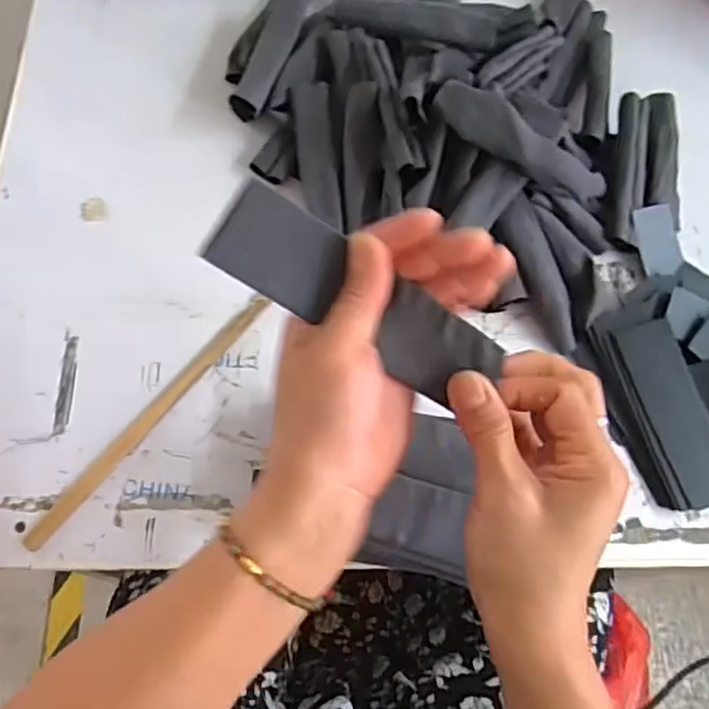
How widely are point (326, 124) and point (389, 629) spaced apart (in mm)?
544

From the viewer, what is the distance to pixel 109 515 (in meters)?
0.48

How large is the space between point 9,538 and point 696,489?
1.710 feet

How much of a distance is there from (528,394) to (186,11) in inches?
22.95

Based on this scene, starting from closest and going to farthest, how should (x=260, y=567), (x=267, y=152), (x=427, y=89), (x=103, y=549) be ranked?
(x=260, y=567) → (x=103, y=549) → (x=427, y=89) → (x=267, y=152)

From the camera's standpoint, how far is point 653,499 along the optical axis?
0.54 metres

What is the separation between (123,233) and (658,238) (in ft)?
1.59

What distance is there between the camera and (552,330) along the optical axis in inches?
22.53

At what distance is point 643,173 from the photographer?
2.032 feet

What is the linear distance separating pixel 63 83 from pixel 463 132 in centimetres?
38.7

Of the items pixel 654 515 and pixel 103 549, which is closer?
pixel 103 549

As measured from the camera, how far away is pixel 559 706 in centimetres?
28.9

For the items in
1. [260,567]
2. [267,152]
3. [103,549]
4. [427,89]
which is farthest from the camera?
[267,152]

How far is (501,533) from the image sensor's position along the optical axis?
290 millimetres

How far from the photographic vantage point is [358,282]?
304 millimetres

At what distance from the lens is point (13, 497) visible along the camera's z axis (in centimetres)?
48.3

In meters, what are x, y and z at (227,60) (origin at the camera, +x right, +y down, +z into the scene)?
(-0.128, -0.296, 0.654)

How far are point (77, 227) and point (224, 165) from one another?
0.14m

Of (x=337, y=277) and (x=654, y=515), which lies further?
(x=654, y=515)

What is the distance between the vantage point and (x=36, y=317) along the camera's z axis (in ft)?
1.74

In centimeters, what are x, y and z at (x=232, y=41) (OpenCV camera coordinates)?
(-12.5, -32.1, 66.5)

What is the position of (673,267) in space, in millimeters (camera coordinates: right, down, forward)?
(283, -78, 599)

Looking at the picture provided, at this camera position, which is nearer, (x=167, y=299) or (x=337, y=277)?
(x=337, y=277)
